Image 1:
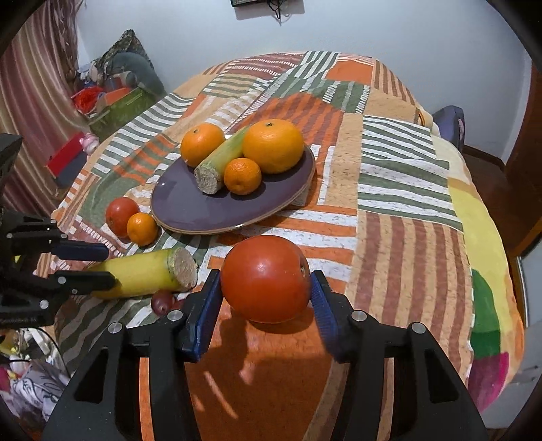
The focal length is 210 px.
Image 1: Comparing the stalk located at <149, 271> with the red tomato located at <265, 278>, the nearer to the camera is the red tomato.
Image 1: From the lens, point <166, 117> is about 0.408 metres away.
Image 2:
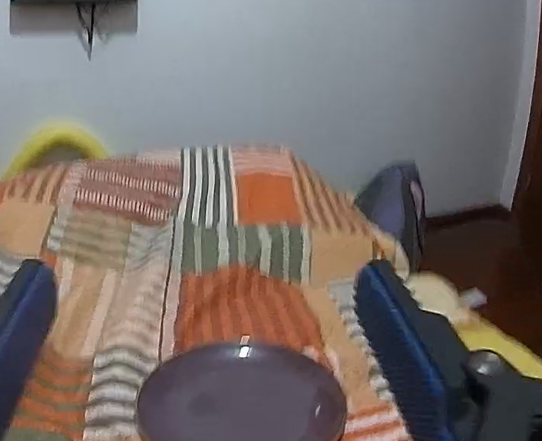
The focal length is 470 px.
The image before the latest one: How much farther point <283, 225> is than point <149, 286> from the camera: 0.037 metres.
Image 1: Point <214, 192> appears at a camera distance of 0.214 metres.
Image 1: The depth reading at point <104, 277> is 0.125 metres.
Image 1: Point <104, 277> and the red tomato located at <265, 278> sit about 0.130 metres from each other.
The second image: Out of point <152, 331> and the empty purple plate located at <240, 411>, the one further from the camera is point <152, 331>.
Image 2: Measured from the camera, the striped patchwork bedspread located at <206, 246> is 0.701 metres away.
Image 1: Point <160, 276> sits 0.140 metres from the camera.
